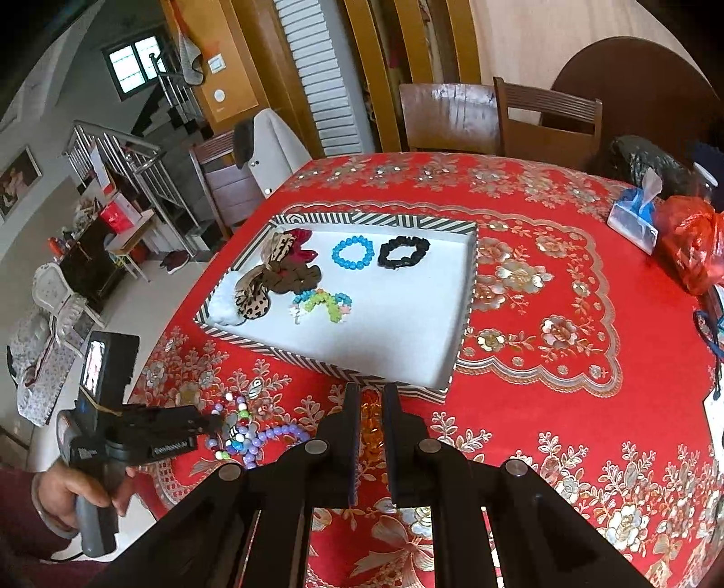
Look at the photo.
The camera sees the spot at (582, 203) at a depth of 14.5 inches.
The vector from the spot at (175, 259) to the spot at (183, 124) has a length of 77.1 inches.
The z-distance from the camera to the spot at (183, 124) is 87.9 inches.
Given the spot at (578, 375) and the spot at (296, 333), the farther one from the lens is the spot at (296, 333).
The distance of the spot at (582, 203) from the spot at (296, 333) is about 21.3 inches.
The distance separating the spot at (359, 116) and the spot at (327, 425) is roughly 50.0 inches.
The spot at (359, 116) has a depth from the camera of 38.1 inches.
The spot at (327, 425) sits 3.7 inches from the camera.
